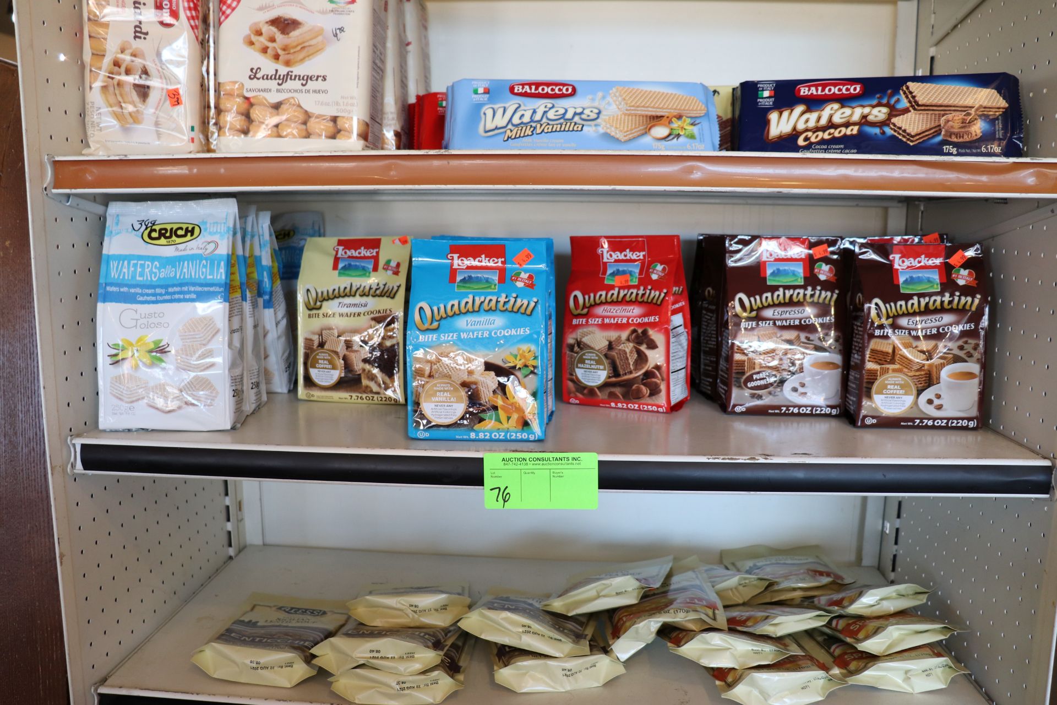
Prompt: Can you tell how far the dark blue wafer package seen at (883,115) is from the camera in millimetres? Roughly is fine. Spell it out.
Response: Seven hundred ninety-four millimetres.

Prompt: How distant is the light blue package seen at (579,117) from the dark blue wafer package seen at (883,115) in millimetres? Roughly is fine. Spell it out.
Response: Two hundred seventy-four millimetres.

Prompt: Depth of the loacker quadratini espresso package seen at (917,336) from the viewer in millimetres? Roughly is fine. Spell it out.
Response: Eight hundred twenty-six millimetres.

